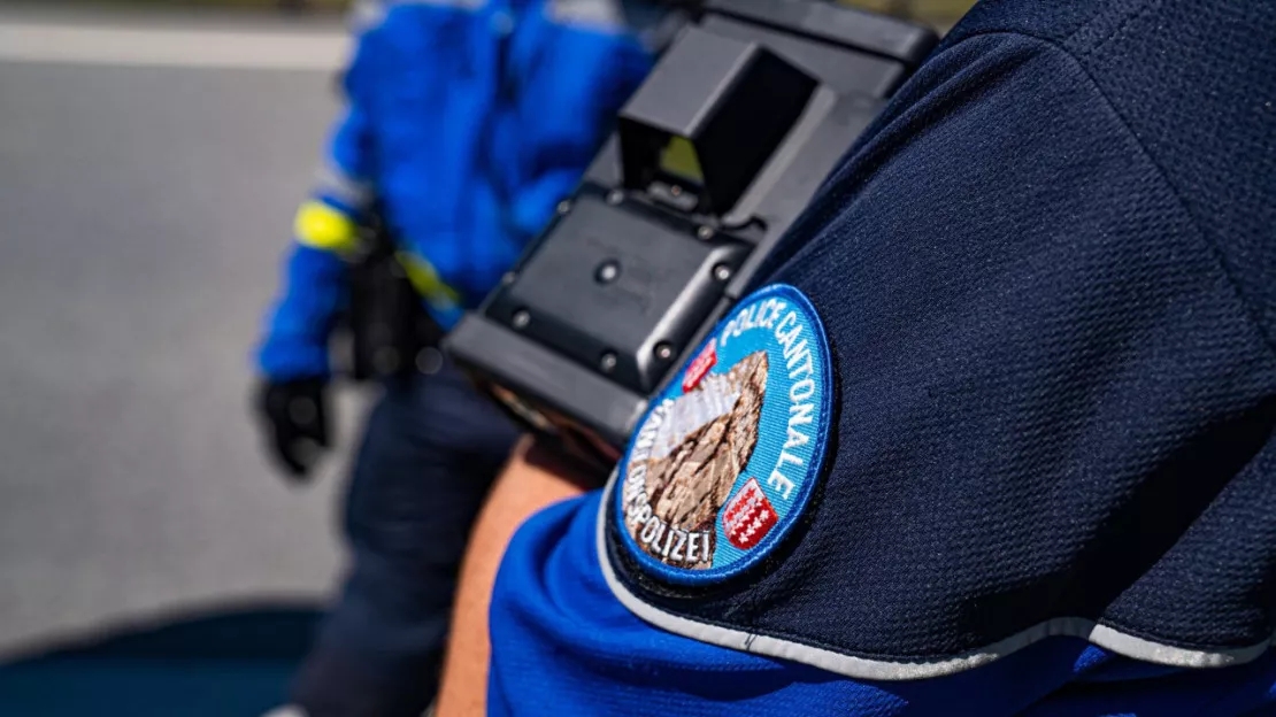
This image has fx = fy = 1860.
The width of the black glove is 0.1 m.
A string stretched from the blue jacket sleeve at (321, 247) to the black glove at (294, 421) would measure 0.3 m.
